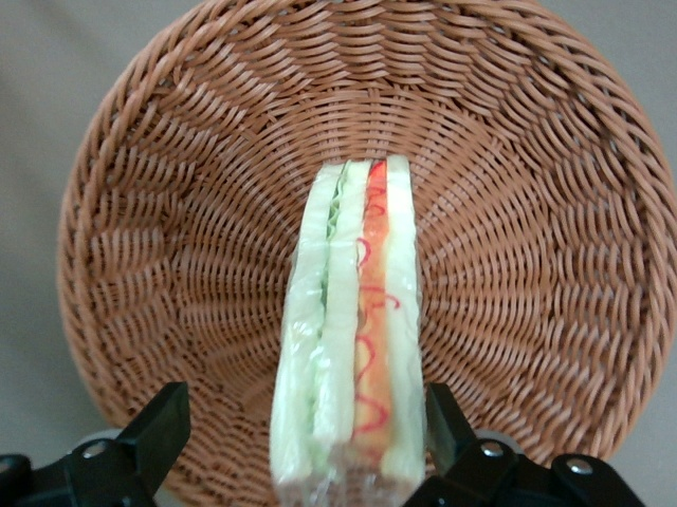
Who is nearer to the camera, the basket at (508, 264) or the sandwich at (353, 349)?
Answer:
sandwich
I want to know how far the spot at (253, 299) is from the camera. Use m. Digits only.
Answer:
0.237
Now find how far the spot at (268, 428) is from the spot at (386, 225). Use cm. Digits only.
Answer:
15.5
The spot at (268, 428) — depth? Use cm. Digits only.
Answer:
25.3
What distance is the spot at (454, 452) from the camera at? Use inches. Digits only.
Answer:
4.5
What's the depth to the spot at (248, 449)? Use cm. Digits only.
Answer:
24.1
